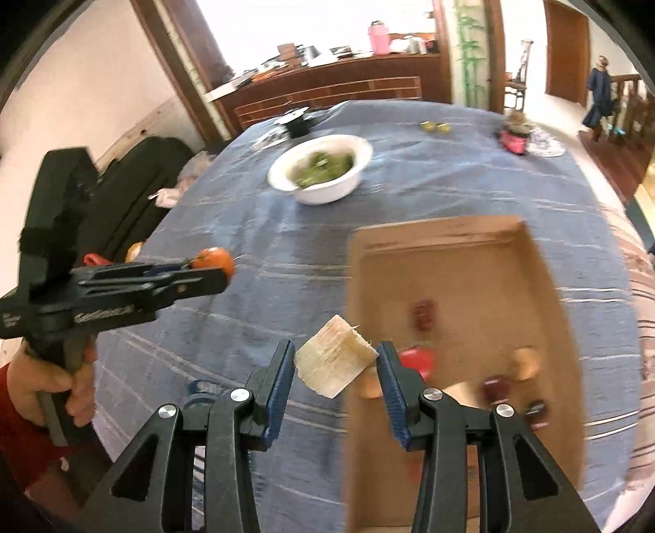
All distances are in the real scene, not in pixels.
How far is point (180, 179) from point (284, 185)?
1059 millimetres

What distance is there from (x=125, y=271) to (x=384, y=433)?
251 mm

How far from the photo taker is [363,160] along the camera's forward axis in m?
0.317

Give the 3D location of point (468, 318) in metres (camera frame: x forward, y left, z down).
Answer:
(0.222, -0.133, 0.036)

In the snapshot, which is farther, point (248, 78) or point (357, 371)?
point (248, 78)

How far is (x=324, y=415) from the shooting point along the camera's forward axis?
8.21 inches

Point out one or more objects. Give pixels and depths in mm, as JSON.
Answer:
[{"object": "black bag", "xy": [139, 193], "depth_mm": 960}]

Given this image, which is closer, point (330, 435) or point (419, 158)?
point (330, 435)

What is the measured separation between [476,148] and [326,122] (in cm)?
34.5

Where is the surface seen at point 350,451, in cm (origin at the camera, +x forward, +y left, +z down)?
(16.6, -1.3, 13.3)

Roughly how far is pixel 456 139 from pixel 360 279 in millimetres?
361

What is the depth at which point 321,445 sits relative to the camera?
194mm

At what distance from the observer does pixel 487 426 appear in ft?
0.206

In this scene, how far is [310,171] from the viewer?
1.099ft

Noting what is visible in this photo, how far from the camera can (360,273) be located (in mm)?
274

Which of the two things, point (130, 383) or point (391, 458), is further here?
point (130, 383)

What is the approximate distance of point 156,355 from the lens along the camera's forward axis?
0.288 meters

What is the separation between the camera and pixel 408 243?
275mm
